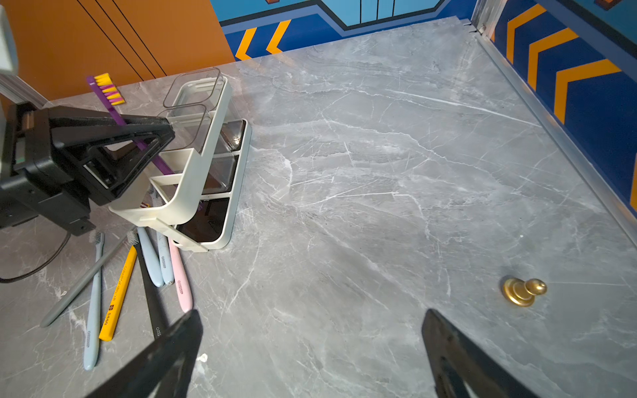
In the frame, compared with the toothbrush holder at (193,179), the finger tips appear lower.
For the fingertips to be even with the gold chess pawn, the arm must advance 94 mm.
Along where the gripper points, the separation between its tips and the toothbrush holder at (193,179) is 167 mm.
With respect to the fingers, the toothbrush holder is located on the left.
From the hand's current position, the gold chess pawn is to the right.
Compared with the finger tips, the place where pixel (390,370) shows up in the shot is lower.
